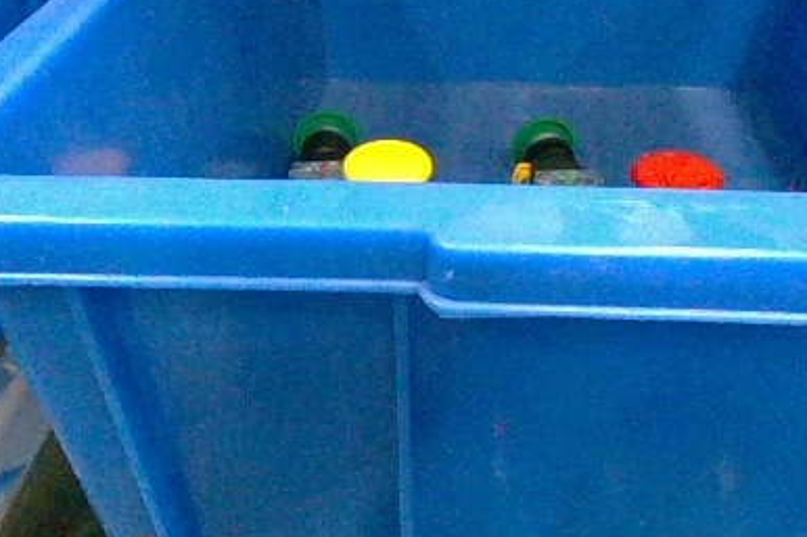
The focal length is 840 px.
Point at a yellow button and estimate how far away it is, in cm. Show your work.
Position in the image: (377, 159)
Endpoints: (343, 160), (431, 160)
Size in the image = 431 - 343 = 88 px
Physical size ≈ 4.5 cm
Distance = focal length · physical size / size in the image = 840 · 4.5 / 88 = 43.0 cm
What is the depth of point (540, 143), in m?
0.473
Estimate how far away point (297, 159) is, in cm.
48.0
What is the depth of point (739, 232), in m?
0.143
